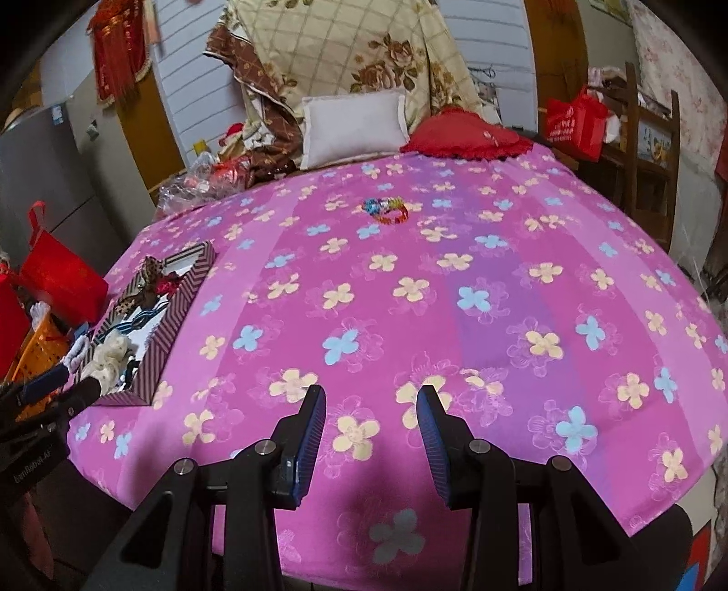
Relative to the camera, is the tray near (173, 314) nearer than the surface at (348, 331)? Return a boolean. False
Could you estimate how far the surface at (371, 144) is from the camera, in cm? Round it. Around 85cm.
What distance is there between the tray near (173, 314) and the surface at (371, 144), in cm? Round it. Around 86cm.
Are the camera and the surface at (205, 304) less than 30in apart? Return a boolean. True
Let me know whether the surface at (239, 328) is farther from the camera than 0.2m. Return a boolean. True
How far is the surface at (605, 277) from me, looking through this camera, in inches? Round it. Around 10in.
